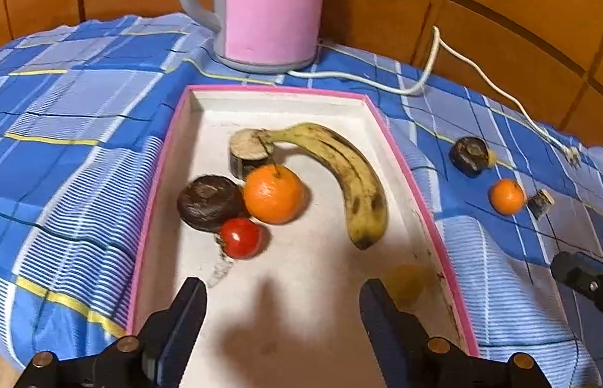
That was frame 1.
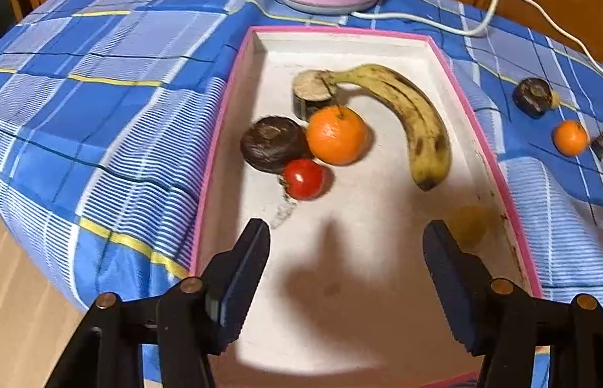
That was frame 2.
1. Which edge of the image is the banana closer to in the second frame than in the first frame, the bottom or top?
top
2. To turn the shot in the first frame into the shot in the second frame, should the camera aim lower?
yes
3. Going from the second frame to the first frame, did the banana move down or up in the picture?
down
